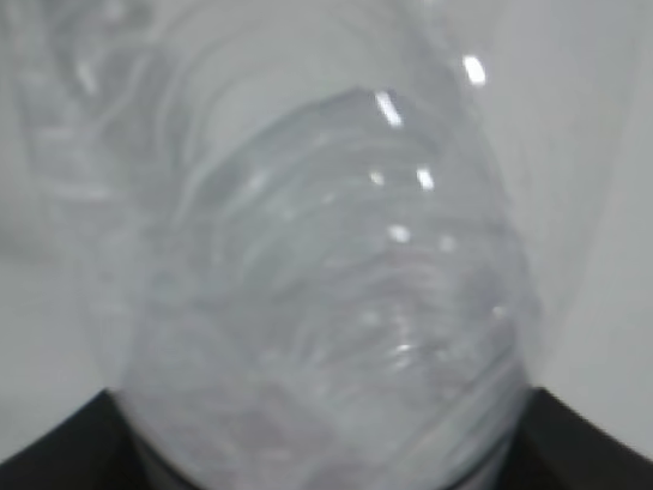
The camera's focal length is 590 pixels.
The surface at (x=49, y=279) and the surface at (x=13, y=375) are 41mm apart.
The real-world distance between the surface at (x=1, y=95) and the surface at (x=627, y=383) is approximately 371mm.
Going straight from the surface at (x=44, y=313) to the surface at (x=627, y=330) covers 325mm.
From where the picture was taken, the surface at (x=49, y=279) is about 246mm away.
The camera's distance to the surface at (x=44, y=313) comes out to 240mm.
